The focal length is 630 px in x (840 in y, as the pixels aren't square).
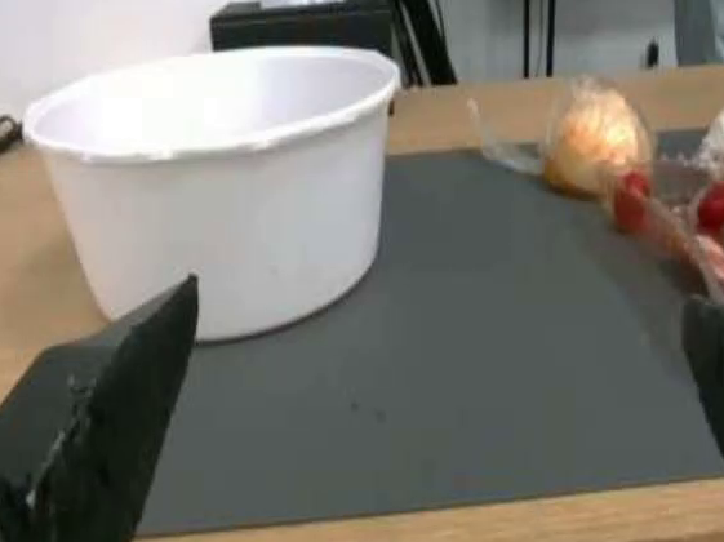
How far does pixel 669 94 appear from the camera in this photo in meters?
0.704

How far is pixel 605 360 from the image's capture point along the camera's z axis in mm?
316

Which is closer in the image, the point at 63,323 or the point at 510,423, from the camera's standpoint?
the point at 510,423

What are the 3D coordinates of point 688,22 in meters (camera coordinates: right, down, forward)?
(0.806, -0.460, 1.526)

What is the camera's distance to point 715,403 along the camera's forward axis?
4.34 inches

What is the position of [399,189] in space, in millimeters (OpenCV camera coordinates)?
(32, -51, 524)

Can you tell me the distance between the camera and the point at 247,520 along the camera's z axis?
10.07 inches

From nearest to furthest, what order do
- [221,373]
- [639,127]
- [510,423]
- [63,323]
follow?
[510,423] → [221,373] → [63,323] → [639,127]

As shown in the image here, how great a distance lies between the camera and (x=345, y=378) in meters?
0.324

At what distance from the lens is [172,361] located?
0.386 ft

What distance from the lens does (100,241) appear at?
1.155ft

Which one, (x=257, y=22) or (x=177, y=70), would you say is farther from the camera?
(x=257, y=22)

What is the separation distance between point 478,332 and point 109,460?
0.272 m

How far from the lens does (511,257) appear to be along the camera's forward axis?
41.1cm

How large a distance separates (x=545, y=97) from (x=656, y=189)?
31.0 centimetres

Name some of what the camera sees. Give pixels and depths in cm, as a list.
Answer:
- bowl (216, 180): 31.6 cm

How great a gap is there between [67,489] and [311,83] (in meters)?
0.428

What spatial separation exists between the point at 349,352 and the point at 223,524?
0.108m
